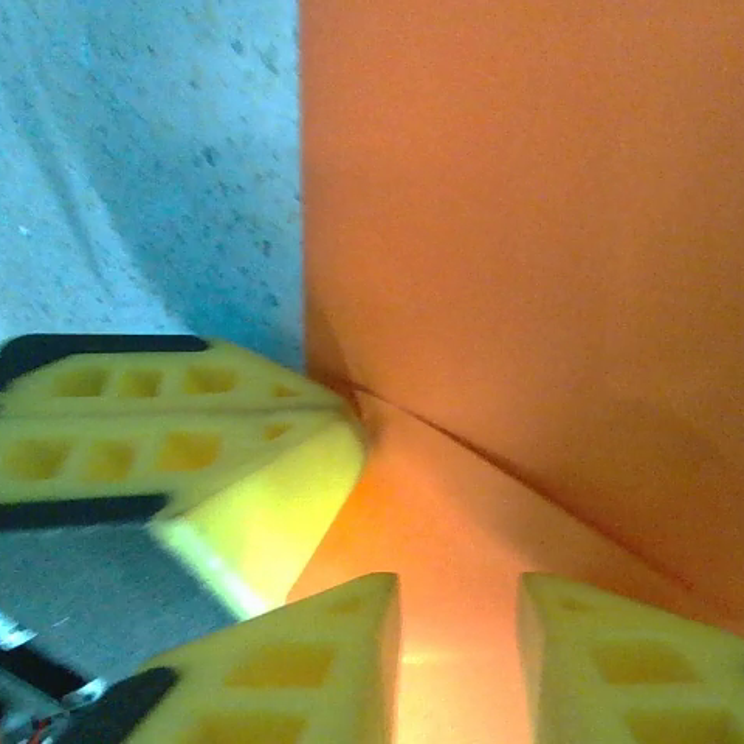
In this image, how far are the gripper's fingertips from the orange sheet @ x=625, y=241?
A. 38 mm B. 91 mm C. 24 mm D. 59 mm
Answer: D. 59 mm
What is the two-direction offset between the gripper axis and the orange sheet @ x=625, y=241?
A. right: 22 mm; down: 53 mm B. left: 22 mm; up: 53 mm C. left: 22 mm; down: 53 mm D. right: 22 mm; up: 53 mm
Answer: D. right: 22 mm; up: 53 mm
